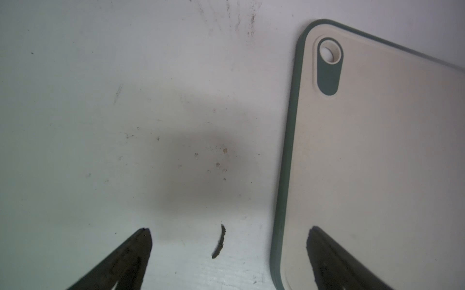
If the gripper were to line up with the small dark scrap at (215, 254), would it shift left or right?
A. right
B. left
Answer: B
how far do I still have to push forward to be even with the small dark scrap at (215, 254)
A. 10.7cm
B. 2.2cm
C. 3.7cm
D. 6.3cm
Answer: B
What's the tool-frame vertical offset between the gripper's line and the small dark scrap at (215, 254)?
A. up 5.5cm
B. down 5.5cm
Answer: B
